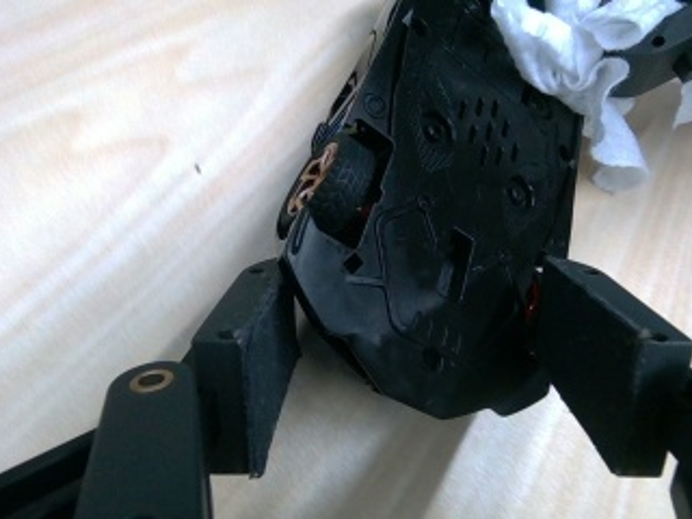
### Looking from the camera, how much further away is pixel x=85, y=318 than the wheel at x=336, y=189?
2.4 cm

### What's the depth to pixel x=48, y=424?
9.6 cm

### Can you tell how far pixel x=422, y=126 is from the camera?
8.9 cm

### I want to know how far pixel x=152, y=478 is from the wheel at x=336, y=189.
5.2 cm

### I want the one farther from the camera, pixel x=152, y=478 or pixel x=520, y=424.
pixel x=520, y=424

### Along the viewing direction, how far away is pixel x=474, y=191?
9.1 cm

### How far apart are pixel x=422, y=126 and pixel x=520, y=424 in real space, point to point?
7.9 cm

